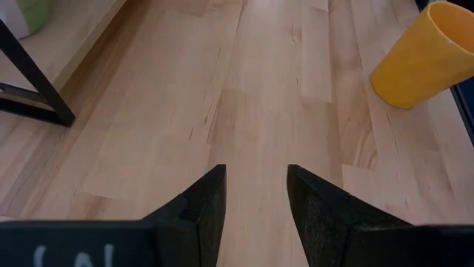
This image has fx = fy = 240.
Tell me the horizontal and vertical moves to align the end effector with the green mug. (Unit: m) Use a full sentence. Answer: To face the green mug head-on, the hand should translate 0.168 meters to the left and 0.080 meters up.
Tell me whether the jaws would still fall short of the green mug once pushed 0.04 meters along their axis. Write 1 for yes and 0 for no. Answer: 1
